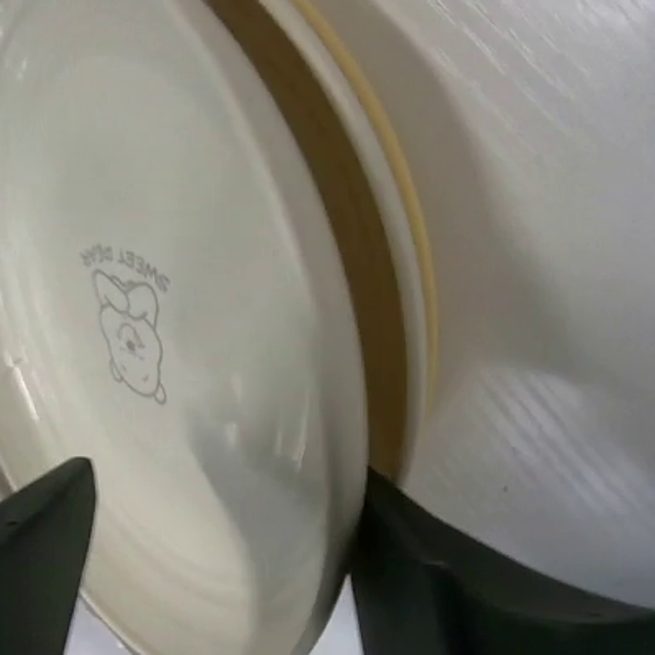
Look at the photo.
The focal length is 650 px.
distance from fingertips to the tan plate at (210, 214) (mm): 60
the cream plate at (145, 296) forward distance from tips along the gripper's axis (mm): 56
left or right from the gripper to the cream plate at (145, 296): left
